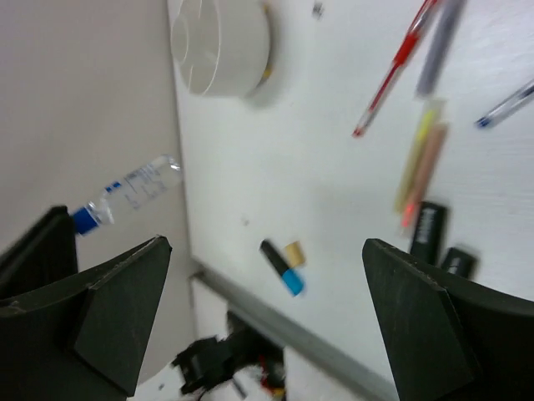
Input: Within 5cm, is the end effector aimed at the white divided bowl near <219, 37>? Yes or no?
Output: No.
Input: What's the straight-line gap from fingertip to the blue-ended highlighter near <288, 275>? [cm] Number only.
Output: 36.1
Input: Along the approach axis only, how far from the fingertips to the beige eraser? [cm] Number only.
Output: 17.4
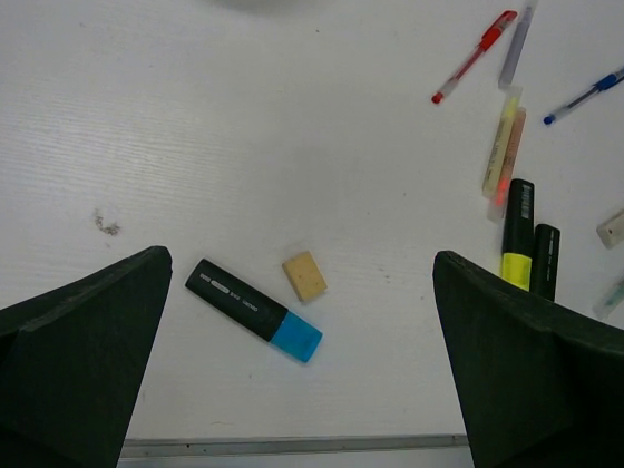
Input: What's the straight-line gap from fingertip to the small pale block near <303, 273>? [cm] Number only.
Output: 17.9
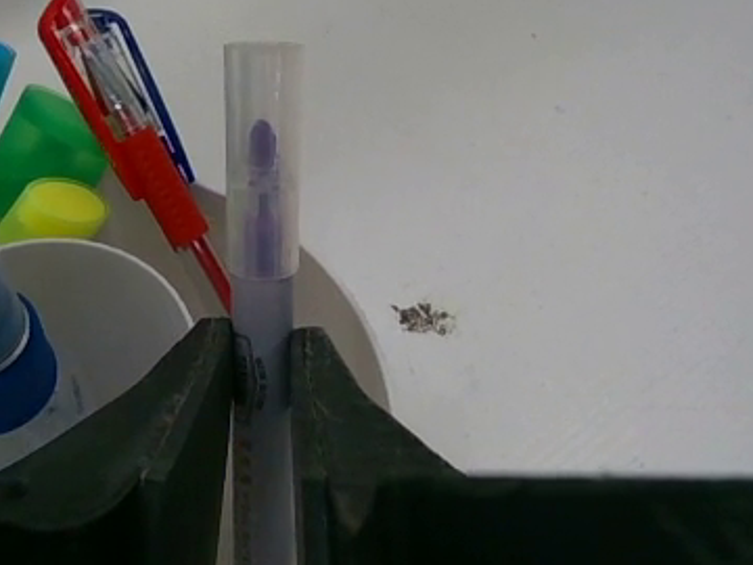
Input: What's the straight-line gap from fingertip to the red pen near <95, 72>? [cm] Number only.
Output: 8.1
